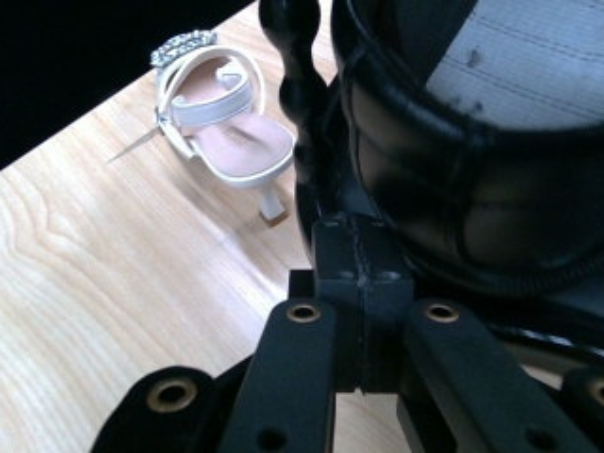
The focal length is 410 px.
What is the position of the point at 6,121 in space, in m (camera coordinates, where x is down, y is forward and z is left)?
(-0.104, 0.412, 0.291)

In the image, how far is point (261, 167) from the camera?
0.733ft

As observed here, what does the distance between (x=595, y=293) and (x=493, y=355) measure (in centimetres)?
8.5

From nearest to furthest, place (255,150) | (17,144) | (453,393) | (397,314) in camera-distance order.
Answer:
1. (453,393)
2. (397,314)
3. (255,150)
4. (17,144)

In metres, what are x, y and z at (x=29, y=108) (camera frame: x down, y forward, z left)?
(-0.120, 0.424, 0.277)

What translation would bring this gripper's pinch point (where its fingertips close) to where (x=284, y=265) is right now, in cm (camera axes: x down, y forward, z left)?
(1.9, 15.5, 2.4)

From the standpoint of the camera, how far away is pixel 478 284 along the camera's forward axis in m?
0.11

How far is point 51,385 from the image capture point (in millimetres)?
248

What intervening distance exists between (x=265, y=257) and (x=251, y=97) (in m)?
0.11

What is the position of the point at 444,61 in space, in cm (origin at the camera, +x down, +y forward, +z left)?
(-5.1, 12.6, -4.4)

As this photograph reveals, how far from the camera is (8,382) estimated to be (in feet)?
0.83

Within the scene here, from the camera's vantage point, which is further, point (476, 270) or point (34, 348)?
point (34, 348)

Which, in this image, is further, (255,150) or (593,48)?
(255,150)

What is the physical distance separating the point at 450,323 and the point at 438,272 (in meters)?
0.03

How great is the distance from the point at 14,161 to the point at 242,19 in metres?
0.26

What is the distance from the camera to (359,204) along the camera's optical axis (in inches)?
5.62

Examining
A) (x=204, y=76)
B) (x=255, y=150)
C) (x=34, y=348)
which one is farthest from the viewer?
(x=204, y=76)

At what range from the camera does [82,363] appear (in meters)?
0.25

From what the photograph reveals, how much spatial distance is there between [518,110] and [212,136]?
18.4 cm

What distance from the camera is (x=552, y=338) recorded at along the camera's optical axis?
0.09 meters

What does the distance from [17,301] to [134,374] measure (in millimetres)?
109

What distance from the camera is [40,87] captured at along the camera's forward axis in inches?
17.53

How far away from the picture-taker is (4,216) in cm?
32.6

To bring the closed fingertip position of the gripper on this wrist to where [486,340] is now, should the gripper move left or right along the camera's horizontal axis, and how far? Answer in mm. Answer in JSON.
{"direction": "right", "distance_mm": 17}

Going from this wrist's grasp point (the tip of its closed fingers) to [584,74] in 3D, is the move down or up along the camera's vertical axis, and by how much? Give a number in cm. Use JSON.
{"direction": "up", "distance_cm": 4.9}

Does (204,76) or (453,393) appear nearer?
(453,393)

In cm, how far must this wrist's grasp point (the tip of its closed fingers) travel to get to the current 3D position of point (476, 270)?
3.5
